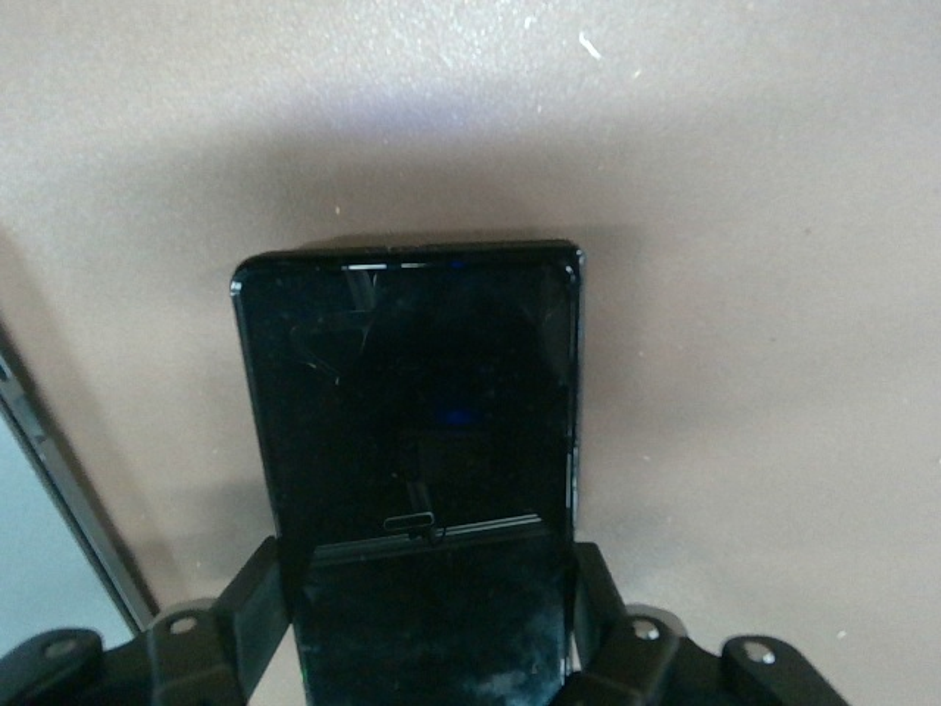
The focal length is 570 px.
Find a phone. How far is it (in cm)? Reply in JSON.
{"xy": [413, 371], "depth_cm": 11.7}
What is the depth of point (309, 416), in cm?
11.9
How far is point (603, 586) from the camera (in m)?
0.126
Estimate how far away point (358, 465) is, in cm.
12.3
